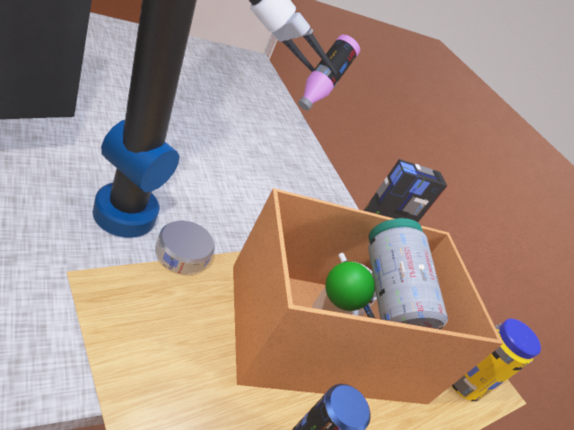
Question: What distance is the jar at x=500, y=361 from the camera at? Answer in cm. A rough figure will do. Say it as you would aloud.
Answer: Sixty-nine centimetres.

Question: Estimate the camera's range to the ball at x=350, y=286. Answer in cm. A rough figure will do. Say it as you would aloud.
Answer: Sixty-two centimetres.

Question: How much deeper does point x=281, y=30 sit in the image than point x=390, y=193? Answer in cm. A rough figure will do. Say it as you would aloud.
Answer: Fifteen centimetres.

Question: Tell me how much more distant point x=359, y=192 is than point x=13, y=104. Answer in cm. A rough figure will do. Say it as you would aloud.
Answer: Two hundred seventeen centimetres.

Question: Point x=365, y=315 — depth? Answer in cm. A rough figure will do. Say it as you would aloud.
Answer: Eighty centimetres.

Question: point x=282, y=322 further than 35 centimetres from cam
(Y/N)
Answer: Y.

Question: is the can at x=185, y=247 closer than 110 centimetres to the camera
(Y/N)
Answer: Y.

